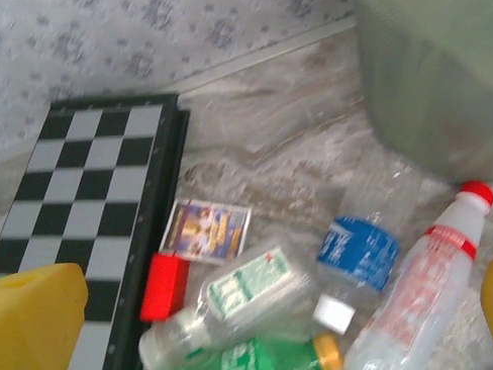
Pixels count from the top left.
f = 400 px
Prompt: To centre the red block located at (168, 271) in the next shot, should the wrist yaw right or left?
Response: left

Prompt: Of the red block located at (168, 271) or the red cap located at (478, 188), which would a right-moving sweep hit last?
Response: the red cap

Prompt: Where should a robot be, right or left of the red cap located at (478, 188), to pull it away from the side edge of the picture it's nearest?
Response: left

